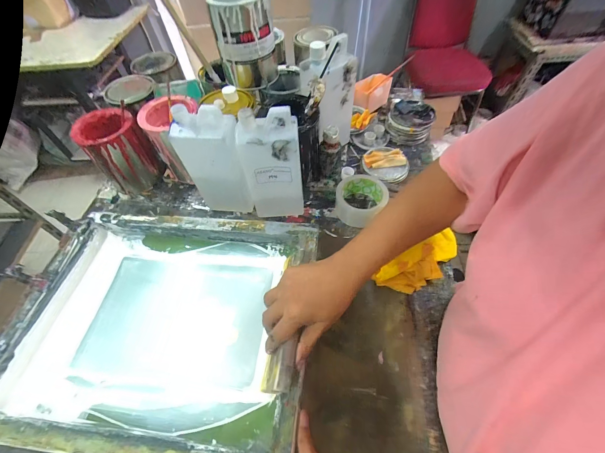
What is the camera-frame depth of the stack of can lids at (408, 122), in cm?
66.5
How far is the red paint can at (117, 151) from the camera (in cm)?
57.6
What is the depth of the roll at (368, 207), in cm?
53.6
